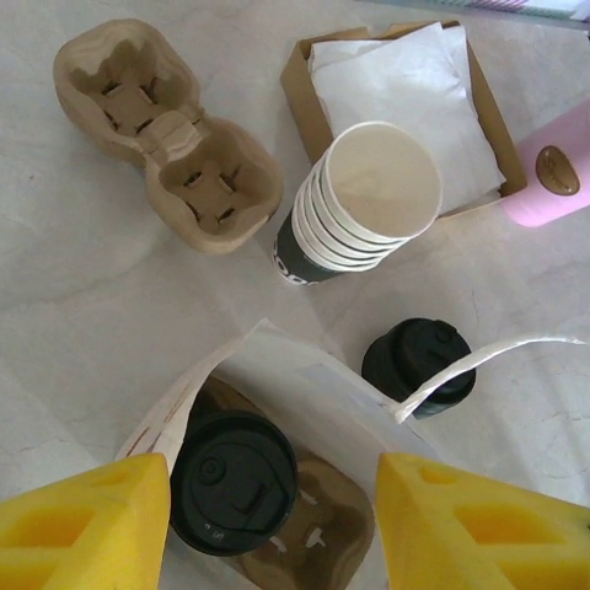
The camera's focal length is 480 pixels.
With focus locked on the brown cardboard carrier, does the takeout coffee sit in front of the focus or behind the focus?
=> in front of the focus
If the brown cardboard carrier switched sides relative to the gripper, would it end up on the camera's left?
=> yes
Does reaching the brown cardboard carrier with the camera take a longer move than reaching the takeout coffee?
=> yes
